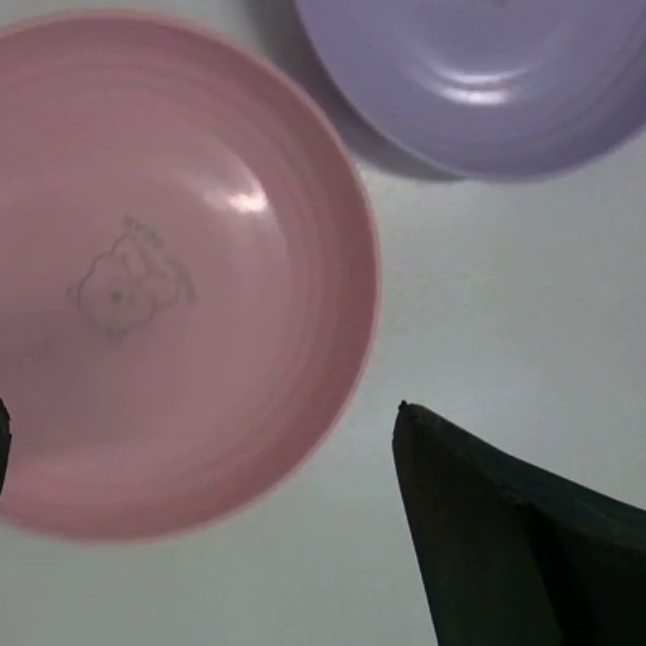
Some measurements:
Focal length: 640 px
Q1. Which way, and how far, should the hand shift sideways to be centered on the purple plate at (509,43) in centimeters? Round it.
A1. right by 12

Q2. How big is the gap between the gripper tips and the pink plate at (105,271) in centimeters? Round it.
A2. 12

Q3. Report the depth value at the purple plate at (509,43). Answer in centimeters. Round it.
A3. 27

